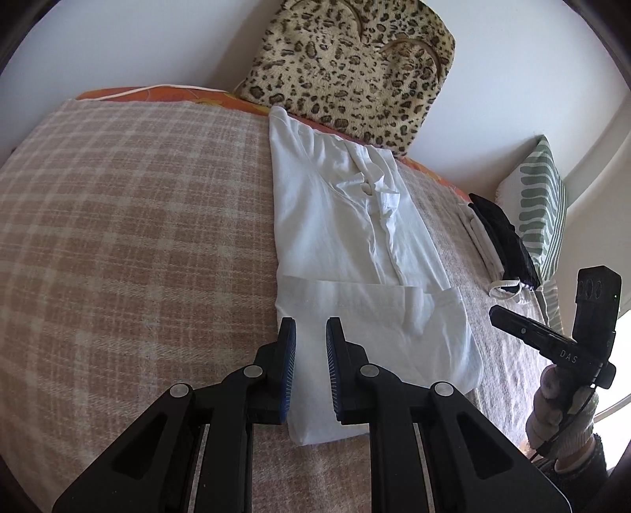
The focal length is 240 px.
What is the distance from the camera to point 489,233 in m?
0.377

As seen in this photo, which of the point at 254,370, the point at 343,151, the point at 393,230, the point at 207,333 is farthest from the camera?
the point at 343,151

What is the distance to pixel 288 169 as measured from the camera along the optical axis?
9.86 inches

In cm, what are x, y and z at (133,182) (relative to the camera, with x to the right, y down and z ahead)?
(-16.2, -7.2, 16.9)

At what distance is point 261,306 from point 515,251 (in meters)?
0.452

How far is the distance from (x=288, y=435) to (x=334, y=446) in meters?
0.033

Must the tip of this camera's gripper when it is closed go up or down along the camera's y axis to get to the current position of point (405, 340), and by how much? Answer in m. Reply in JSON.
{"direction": "down", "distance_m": 0.032}

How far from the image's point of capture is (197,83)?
1.191 ft

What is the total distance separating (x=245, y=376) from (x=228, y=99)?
1.384 feet

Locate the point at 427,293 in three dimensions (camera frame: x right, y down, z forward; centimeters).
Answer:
(12.5, 3.4, 23.8)

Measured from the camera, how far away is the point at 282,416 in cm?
6.8

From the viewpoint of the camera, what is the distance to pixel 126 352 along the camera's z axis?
0.351 feet

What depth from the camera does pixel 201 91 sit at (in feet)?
1.036

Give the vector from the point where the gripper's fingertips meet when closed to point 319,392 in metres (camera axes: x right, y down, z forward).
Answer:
(0.005, 0.043, -0.002)

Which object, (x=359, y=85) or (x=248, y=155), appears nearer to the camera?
(x=248, y=155)

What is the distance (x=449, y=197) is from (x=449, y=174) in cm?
26.7

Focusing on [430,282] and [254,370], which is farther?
[430,282]

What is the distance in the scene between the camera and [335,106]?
37.3cm

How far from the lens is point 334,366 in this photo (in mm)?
87

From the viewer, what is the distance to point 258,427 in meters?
0.118

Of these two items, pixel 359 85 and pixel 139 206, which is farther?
pixel 359 85

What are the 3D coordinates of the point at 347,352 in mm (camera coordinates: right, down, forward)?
(15, 37, 93)

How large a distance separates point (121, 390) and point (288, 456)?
10.8 centimetres

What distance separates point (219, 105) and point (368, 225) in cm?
30.1

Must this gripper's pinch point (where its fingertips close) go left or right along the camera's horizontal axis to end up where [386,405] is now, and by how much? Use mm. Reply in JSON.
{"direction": "right", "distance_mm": 23}

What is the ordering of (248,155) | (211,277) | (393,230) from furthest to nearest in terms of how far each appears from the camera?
(393,230)
(248,155)
(211,277)

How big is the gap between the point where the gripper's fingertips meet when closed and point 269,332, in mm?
40
